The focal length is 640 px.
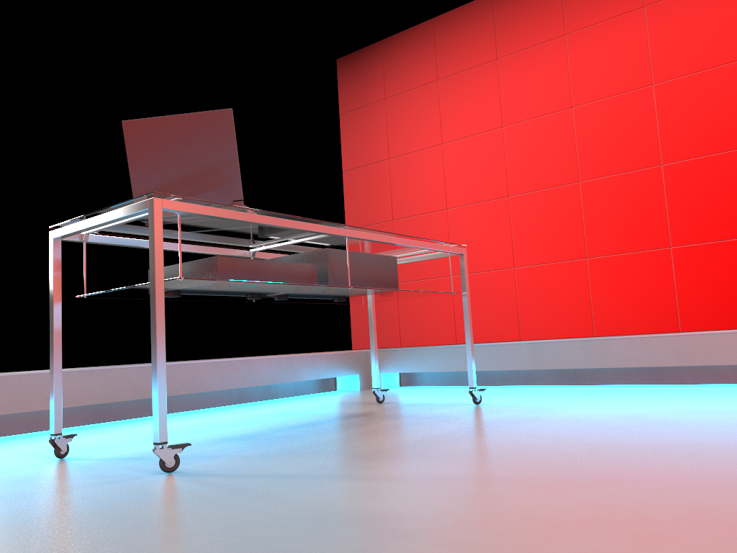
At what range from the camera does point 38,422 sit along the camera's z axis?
268cm

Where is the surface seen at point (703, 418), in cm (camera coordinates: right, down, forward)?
(101, 43, 193)

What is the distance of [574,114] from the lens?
417 cm

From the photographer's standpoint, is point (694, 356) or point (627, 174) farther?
point (627, 174)

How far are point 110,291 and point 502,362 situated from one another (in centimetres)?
230

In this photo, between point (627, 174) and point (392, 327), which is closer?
point (627, 174)

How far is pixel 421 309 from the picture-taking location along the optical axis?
15.9 ft

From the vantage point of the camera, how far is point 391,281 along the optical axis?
2596mm

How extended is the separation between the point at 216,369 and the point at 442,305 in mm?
2037

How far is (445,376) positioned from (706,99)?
223cm

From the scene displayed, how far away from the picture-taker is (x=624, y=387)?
10.3 feet

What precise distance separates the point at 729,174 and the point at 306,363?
103 inches

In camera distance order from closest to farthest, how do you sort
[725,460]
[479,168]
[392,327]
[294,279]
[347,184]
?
[725,460] < [294,279] < [479,168] < [392,327] < [347,184]

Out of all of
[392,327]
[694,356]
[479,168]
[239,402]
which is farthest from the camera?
[392,327]

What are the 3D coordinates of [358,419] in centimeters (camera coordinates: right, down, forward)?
(-4, 55, 245)

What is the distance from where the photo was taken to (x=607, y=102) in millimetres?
4042

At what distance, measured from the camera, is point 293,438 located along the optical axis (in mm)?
2027

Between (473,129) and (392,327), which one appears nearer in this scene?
(473,129)

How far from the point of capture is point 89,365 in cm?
350

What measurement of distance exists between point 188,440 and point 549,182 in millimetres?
3032

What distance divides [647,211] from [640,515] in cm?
325

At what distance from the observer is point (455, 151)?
4723mm

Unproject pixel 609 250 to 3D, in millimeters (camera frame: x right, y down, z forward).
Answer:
(1508, -164, 3987)
